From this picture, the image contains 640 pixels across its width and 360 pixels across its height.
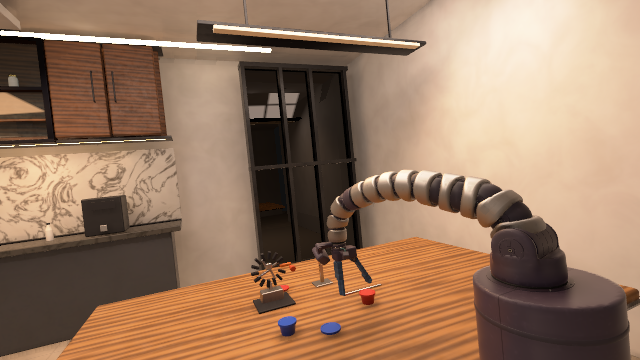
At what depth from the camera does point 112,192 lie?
11.455 feet

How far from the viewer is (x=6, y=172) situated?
3.138 meters

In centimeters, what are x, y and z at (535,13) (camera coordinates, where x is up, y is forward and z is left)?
(124.8, 228.6, -161.5)

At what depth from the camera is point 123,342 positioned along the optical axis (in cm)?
126.3

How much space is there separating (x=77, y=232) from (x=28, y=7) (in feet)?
7.195

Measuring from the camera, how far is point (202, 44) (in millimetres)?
3537

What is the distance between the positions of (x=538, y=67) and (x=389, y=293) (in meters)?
2.089

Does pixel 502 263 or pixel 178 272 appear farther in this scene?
pixel 178 272

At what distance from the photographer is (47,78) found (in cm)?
301.6

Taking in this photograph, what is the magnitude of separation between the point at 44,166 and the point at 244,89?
7.583ft

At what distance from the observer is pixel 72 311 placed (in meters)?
2.957

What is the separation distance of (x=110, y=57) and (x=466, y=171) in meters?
3.828

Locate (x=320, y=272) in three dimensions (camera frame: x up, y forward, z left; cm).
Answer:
(-51.2, 168.8, -0.3)

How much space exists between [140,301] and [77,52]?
2800mm

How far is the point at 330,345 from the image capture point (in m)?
1.093

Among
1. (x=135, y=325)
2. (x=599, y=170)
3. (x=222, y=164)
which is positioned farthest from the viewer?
(x=222, y=164)

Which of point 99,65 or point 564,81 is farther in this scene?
point 99,65

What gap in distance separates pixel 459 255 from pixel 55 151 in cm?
432.1

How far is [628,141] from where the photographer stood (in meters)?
1.877

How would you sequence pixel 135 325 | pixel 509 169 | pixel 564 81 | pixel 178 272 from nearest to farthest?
pixel 135 325
pixel 564 81
pixel 509 169
pixel 178 272

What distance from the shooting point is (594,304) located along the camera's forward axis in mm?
596

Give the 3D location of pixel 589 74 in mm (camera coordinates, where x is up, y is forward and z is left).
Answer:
(699, 2022, -1787)

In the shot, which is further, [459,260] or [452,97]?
[452,97]
